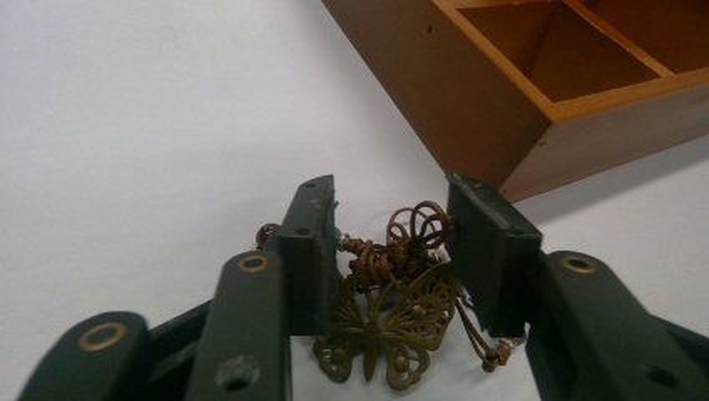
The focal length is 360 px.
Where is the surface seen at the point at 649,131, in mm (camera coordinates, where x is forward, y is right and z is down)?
(147, 122, -28)

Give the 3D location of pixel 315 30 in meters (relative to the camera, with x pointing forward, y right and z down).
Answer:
(0.201, -0.021, -0.094)

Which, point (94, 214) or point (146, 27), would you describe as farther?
point (146, 27)

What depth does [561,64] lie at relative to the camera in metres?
0.158

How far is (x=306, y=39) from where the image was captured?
0.641 feet

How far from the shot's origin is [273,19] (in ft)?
0.663

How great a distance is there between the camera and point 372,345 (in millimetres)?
100

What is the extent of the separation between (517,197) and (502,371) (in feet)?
0.220

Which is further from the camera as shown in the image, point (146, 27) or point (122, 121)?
point (146, 27)

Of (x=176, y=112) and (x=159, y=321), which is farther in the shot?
(x=176, y=112)

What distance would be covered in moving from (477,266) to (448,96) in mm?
79

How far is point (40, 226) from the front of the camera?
114 mm

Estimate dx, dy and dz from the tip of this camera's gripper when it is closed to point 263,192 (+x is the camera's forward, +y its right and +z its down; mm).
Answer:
(21, -44, -9)

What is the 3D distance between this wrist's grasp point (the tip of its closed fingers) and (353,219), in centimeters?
2.2

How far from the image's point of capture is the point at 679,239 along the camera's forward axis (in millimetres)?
150

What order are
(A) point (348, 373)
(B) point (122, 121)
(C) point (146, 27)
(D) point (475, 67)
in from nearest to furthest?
(A) point (348, 373) < (D) point (475, 67) < (B) point (122, 121) < (C) point (146, 27)

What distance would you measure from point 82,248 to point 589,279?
0.442 feet

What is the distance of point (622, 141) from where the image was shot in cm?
14.3

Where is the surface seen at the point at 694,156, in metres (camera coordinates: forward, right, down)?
(0.185, 0.176, -0.022)

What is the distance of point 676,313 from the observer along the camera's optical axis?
13.0cm

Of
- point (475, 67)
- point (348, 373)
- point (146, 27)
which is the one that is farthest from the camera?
point (146, 27)

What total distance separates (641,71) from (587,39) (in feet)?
0.081

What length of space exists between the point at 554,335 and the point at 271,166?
0.361 feet

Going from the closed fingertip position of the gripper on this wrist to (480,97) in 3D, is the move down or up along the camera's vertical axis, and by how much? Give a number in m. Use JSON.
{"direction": "up", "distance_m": 0.042}

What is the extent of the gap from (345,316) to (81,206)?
9.6 centimetres

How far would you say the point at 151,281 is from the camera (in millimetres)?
109

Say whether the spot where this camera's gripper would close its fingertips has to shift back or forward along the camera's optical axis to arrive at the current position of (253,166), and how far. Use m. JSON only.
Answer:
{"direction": "forward", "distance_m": 0.028}
